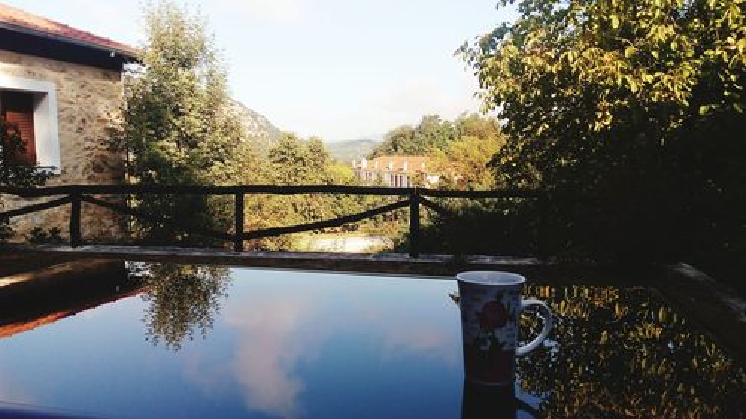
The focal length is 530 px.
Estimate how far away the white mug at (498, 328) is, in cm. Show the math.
Edge pixels: (500, 271), (500, 386)
Real span ≈ 22.3 cm
Apparent span = 386 − 271 = 115 px
Depth = focal length × real span ÷ apparent span = 530 × 22.3 ÷ 115 = 102.8 cm
